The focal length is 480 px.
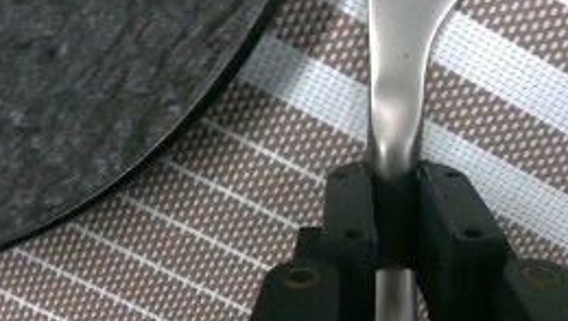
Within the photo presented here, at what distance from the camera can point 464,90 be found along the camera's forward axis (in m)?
0.107

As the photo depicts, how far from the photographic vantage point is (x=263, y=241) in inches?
4.98

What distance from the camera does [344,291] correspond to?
0.237 feet

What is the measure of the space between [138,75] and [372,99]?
5.0 centimetres

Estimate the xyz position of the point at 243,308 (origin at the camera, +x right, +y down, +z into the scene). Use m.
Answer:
(-0.011, 0.041, 0.132)

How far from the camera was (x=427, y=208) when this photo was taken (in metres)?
0.087

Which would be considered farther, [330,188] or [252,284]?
[252,284]

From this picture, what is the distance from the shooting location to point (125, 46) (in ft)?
0.352

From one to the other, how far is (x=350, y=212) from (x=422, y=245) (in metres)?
0.020

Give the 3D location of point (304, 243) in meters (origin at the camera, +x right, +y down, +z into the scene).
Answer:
(0.004, 0.015, 0.086)

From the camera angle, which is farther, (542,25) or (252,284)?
(252,284)

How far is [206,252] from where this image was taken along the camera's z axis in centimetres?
13.0

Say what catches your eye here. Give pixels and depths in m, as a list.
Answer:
- knife (405, 46): 0.090 m

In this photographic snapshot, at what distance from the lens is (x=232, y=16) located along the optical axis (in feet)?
0.327

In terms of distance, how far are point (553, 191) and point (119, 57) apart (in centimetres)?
10.5

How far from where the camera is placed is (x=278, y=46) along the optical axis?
0.113m

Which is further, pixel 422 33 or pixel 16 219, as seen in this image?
pixel 16 219

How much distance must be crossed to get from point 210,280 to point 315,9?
76 millimetres
